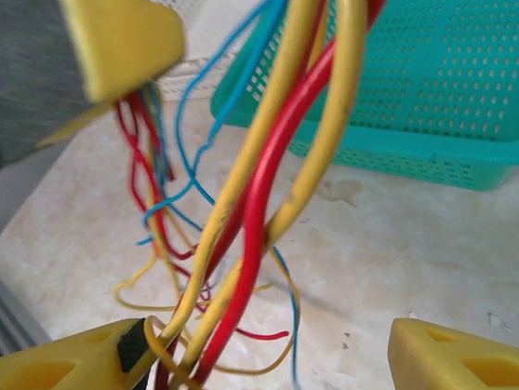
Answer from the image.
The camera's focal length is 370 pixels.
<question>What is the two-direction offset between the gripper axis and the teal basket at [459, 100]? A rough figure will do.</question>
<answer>Needs 7 inches right and 0 inches up to point at the teal basket.</answer>
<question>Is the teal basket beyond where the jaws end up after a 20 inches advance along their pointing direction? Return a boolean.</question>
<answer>False</answer>
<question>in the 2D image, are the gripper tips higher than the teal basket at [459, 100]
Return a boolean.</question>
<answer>False.</answer>
